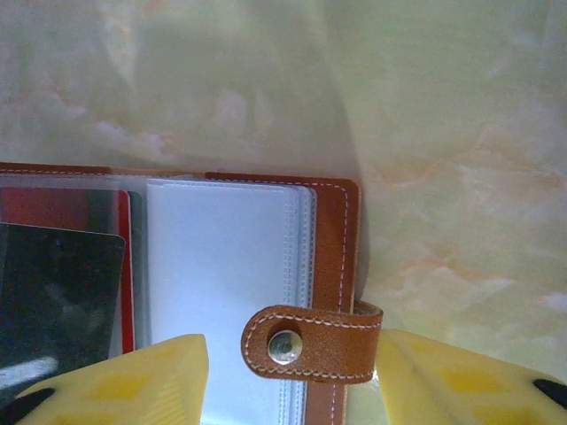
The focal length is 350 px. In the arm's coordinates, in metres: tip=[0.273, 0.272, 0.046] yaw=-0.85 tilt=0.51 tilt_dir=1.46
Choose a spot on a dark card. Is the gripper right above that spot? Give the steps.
Dark card: pixel (57, 300)
Spot straight below the gripper: (292, 347)
Offset right in the image ≈ -0.089 m
Offset up in the image ≈ 0.005 m
Image right, in the arm's axes = (cos(yaw), sin(yaw)) = (cos(-0.85), sin(-0.85)) = (0.660, -0.751)
Image up, in the arm's axes = (-sin(yaw), cos(yaw)) = (0.751, 0.660)
Move = offset right × image right + offset up × image up = -0.089 × (0.660, -0.751) + 0.005 × (0.751, 0.660) = (-0.055, 0.070) m
Target = tip + move = (0.273, 0.272) + (-0.055, 0.070) = (0.218, 0.342) m
Distance to move = √((-0.055)² + 0.070²) = 0.089 m
Lined up (within 0.02 m)? 0.089 ≥ 0.02, so no
